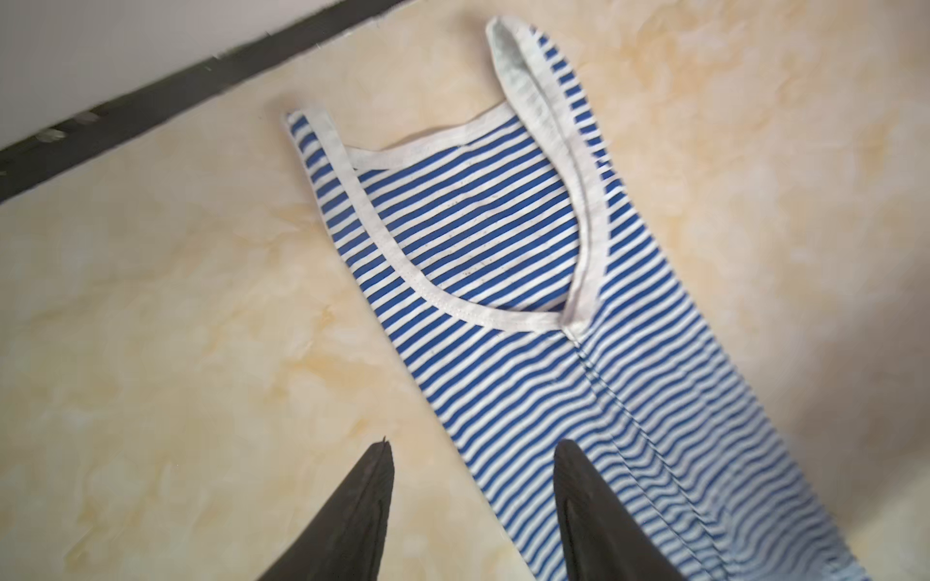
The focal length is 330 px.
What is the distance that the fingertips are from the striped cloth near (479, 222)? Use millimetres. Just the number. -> 170
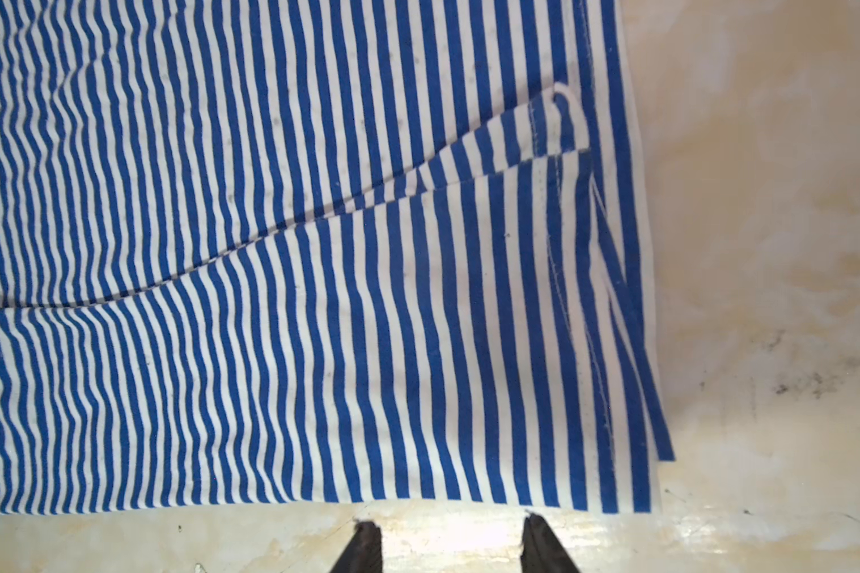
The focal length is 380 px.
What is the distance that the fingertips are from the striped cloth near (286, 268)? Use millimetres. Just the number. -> 122
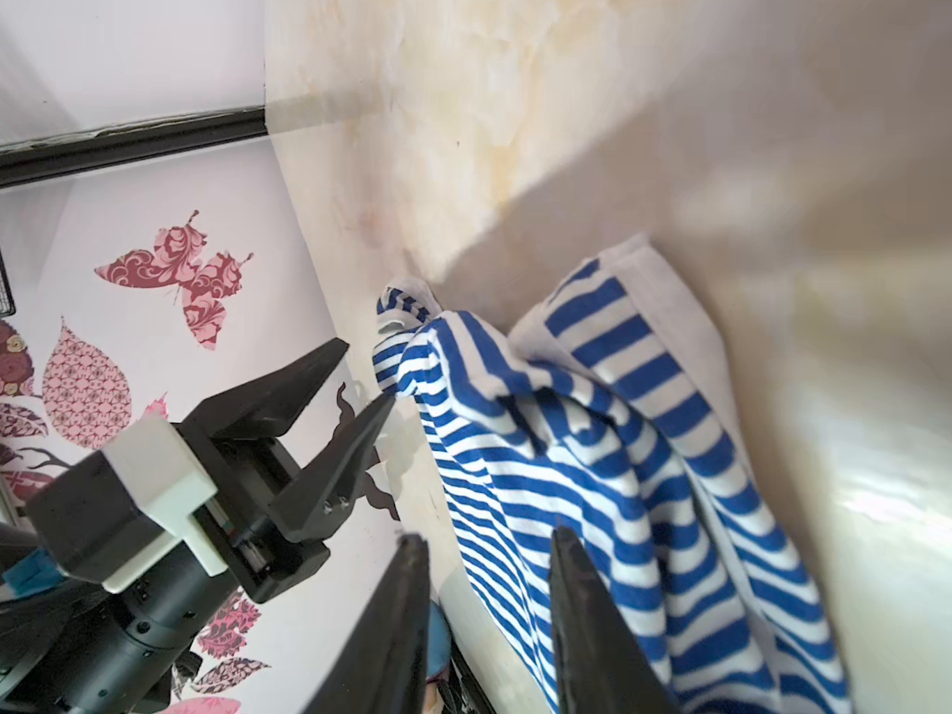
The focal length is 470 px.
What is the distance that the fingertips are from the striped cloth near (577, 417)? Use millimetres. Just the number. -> 33
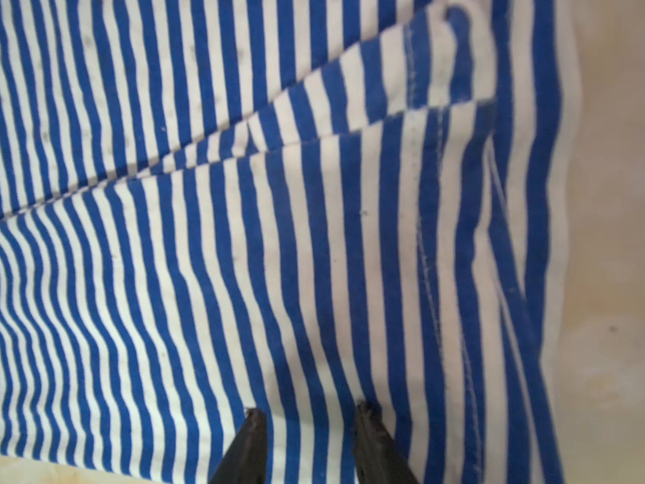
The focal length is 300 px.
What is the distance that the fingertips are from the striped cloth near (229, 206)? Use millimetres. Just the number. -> 69
